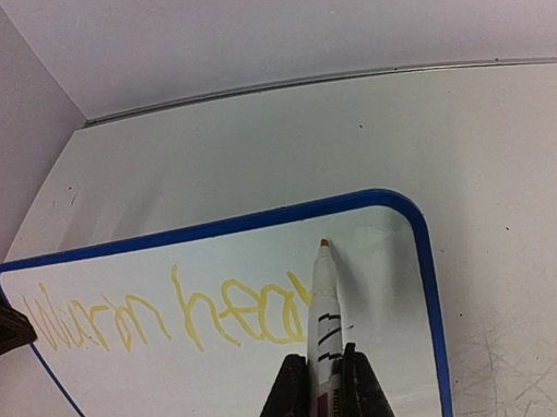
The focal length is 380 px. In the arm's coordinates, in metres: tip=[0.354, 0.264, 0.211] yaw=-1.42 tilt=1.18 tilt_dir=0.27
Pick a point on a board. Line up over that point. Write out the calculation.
Board: at (167, 330)
Spot straight below the gripper: (385, 404)
Error right in the picture ≈ -0.110 m
Error up in the picture ≈ 0.035 m
Picture right, in the arm's axes = (cos(yaw), sin(yaw)) = (cos(-1.42), sin(-1.42)) = (0.150, -0.989)
Picture up, in the arm's axes = (-sin(yaw), cos(yaw)) = (0.989, 0.150)
Move = error right · picture right + error up · picture up = -0.110 · (0.150, -0.989) + 0.035 · (0.989, 0.150) = (0.018, 0.114) m
Goal = tip + move = (0.354, 0.264) + (0.018, 0.114) = (0.372, 0.378) m
Length of the move = √(0.018² + 0.114²) = 0.115 m
Lined up before moving (within 0.02 m)? 0.115 ≥ 0.02, so no
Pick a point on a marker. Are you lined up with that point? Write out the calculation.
Marker: at (324, 346)
Spot straight below the gripper: (385, 404)
Error right in the picture ≈ 0.001 m
Error up in the picture ≈ 0.004 m
Picture right, in the arm's axes = (cos(yaw), sin(yaw)) = (cos(-1.42), sin(-1.42)) = (0.150, -0.989)
Picture up, in the arm's axes = (-sin(yaw), cos(yaw)) = (0.989, 0.150)
Move = error right · picture right + error up · picture up = 0.001 · (0.150, -0.989) + 0.004 · (0.989, 0.150) = (0.004, 0.000) m
Goal = tip + move = (0.354, 0.264) + (0.004, 0.000) = (0.358, 0.264) m
Length of the move = √(0.004² + 0.000²) = 0.004 m
Lined up (within 0.02 m)? 0.004 < 0.02, so yes
